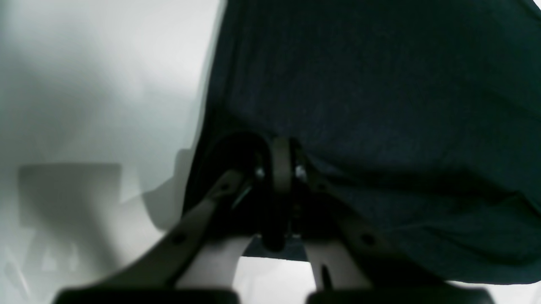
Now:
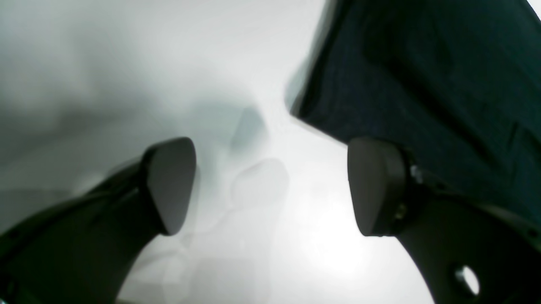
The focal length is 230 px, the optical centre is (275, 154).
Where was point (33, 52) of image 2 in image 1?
out of view
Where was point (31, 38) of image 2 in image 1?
out of view
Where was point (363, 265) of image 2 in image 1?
out of view
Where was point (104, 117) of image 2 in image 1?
out of view
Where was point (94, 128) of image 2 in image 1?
out of view
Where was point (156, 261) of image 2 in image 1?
out of view
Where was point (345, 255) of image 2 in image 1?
out of view
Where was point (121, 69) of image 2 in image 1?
out of view
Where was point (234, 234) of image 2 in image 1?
out of view
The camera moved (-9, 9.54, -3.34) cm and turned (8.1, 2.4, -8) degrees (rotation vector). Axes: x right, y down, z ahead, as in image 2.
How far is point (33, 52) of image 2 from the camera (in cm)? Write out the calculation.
Same point in image 1: out of view, so can't triangulate
Depth by eye ≈ 11.9 cm
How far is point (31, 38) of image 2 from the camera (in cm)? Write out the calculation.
Same point in image 1: out of view, so can't triangulate
Depth by eye ≈ 11.9 cm
